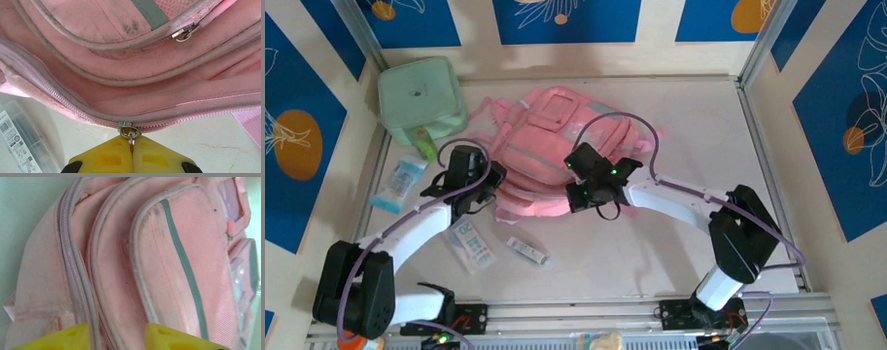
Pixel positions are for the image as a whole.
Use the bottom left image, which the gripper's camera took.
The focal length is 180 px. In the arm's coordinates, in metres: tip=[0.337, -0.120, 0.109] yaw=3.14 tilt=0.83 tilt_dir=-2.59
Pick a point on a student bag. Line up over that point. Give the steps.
Student bag: pixel (118, 261)
Where the gripper would land: (96, 323)
Gap right in the image ≈ 0.031 m
Gap up in the image ≈ 0.035 m
Image right, in the arm's axes = (cos(yaw), sin(yaw)) = (cos(3.14), sin(3.14)) = (-1.000, 0.002)
Image up, in the arm's axes = (-sin(yaw), cos(yaw)) = (-0.002, -1.000)
Move = gap right × image right + gap up × image up = 0.031 × (-1.000, 0.002) + 0.035 × (-0.002, -1.000) = (-0.031, -0.035) m
Target = tip + move = (0.337, -0.120) + (-0.031, -0.035) = (0.306, -0.155) m
Length of the move = √((-0.031)² + (-0.035)²) = 0.047 m
Lined up before the move (within 0.02 m)? 0.047 ≥ 0.02, so no
